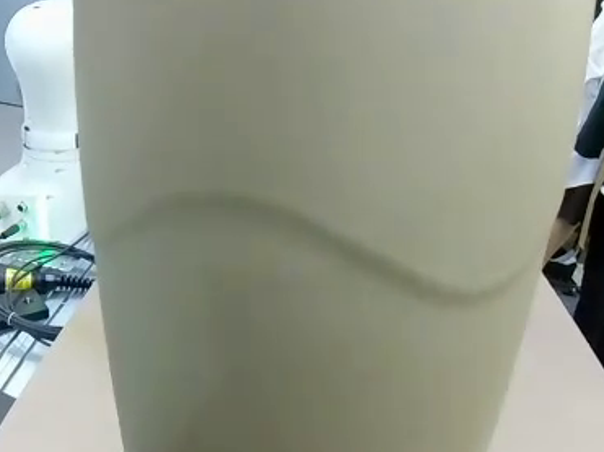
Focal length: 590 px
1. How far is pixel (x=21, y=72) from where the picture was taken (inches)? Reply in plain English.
From the viewpoint of this photo, pixel (x=21, y=72) is 28.6 in away.
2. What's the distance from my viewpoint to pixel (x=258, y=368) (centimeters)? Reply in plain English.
Seen from the camera, pixel (x=258, y=368) lies at a depth of 6.7 cm.
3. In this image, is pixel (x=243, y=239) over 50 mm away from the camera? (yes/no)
yes
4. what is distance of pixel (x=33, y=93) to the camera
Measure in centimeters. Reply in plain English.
From the lens, pixel (x=33, y=93) is about 75.4 cm away.
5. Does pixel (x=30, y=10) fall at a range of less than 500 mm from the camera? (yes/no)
no
